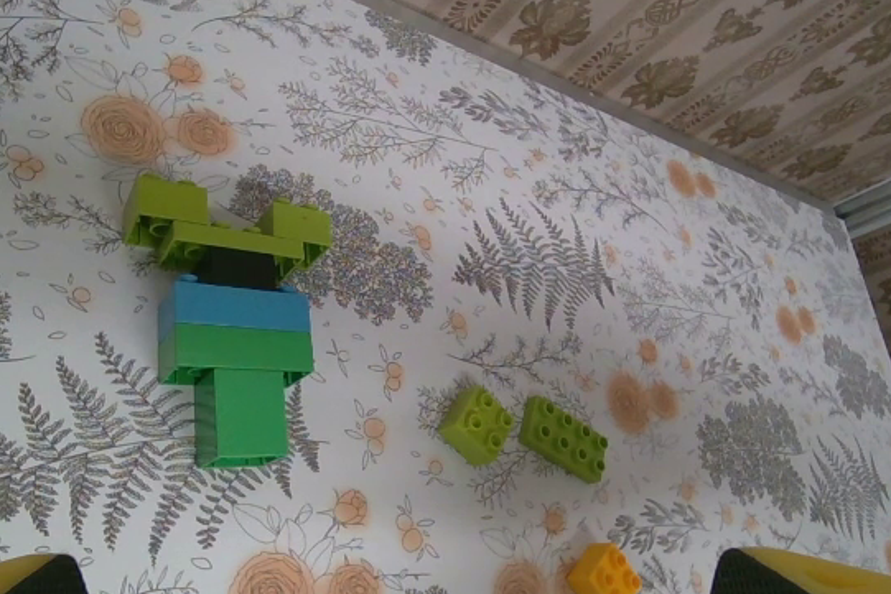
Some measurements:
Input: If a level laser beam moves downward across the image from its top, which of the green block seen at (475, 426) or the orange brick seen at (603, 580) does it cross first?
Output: The green block
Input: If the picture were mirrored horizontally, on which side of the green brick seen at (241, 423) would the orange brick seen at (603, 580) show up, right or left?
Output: Left
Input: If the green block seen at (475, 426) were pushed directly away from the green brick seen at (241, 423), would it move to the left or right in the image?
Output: Right
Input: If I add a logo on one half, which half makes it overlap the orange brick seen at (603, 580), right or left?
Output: Right
